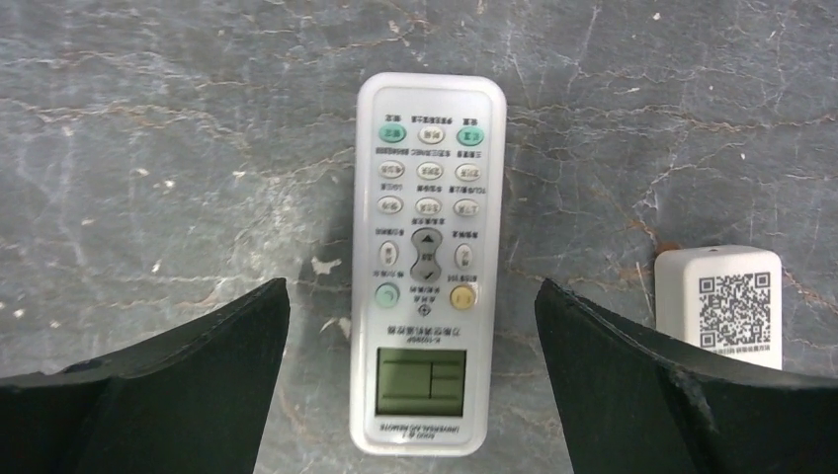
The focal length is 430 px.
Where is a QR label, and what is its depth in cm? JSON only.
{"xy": [734, 295], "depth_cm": 14.8}
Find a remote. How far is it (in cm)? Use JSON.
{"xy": [432, 116], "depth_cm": 13.7}
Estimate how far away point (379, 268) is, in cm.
14.3
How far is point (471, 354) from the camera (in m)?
0.146
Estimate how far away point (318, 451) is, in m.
0.171
